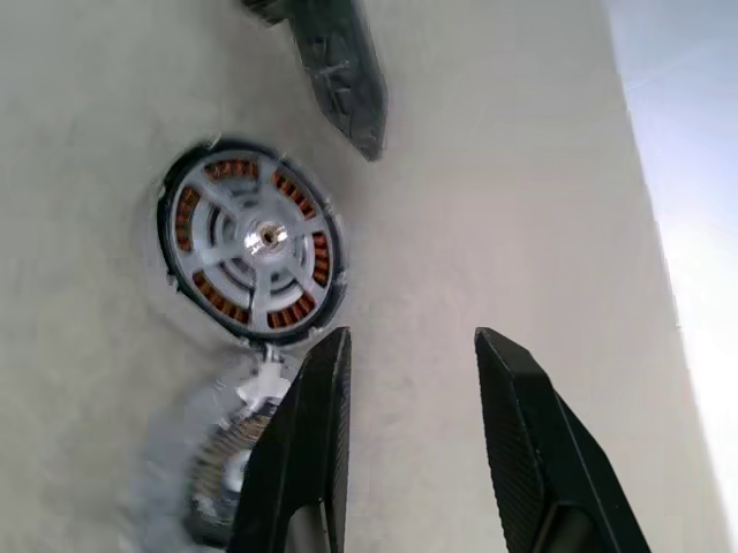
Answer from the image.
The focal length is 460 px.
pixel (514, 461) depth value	74 mm
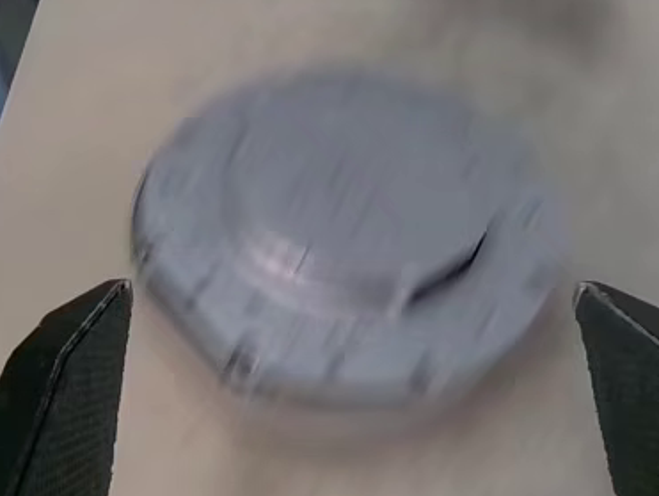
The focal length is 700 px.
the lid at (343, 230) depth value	139 mm
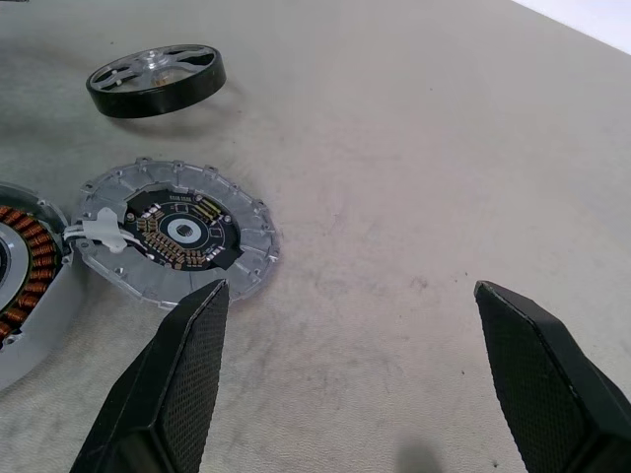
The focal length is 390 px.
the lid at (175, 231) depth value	177 mm
